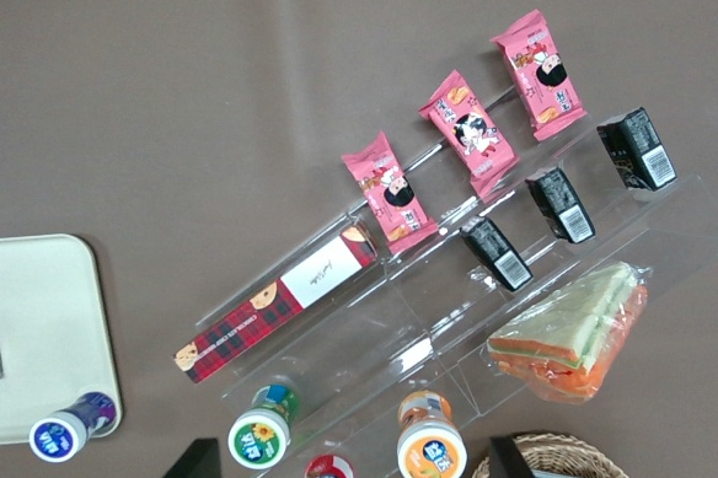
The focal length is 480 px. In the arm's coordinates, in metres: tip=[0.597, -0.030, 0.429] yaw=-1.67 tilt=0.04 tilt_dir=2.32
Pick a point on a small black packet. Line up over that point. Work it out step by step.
Small black packet: at (480, 234)
Where the gripper would land: (391, 268)
Offset right in the picture ~ 0.087 m
Offset up in the picture ~ 0.049 m
Picture right, in the arm's axes = (cos(yaw), sin(yaw)) = (cos(-1.67), sin(-1.67)) = (-0.099, -0.995)
Picture up, in the arm's axes = (-sin(yaw), cos(yaw)) = (0.995, -0.099)
Move = offset right * picture right + offset up * picture up = 0.087 * (-0.099, -0.995) + 0.049 * (0.995, -0.099) = (0.040, -0.091) m
Target = tip + move = (0.597, -0.030) + (0.040, -0.091) = (0.637, -0.121) m
Length of the move = sqrt(0.040**2 + (-0.091)**2) = 0.099 m
Lined up to begin with (within 0.02 m)? 0.099 >= 0.02, so no
